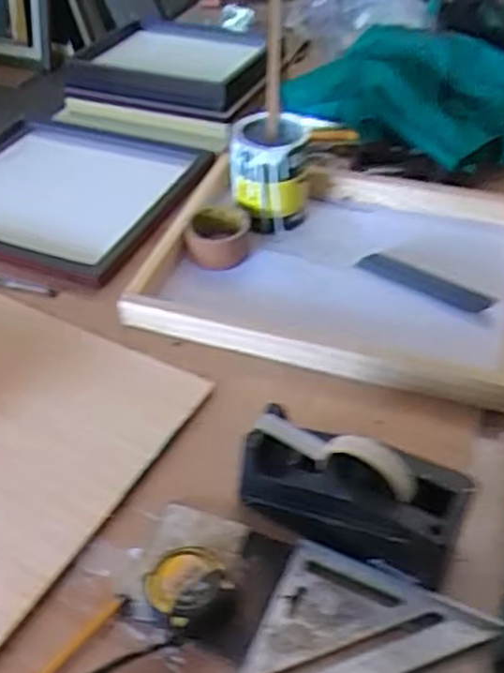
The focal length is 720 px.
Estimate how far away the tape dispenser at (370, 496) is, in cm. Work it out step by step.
Edges: (242, 453), (457, 535)
Real size ≈ 21.0 cm
Size in pixels = sqrt((457 - 242)^2 + (535 - 453)^2) = 230 px
Depth = focal length * real size / size in pixels = 720 * 21.0 / 230 = 65.7 cm
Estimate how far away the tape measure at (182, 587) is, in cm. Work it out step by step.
Edges: (154, 611), (217, 556)
Real size ≈ 7.4 cm
Size in pixels = sqrt((217 - 154)^2 + (611 - 556)^2) = 84 px
Depth = focal length * real size / size in pixels = 720 * 7.4 / 84 = 63.4 cm
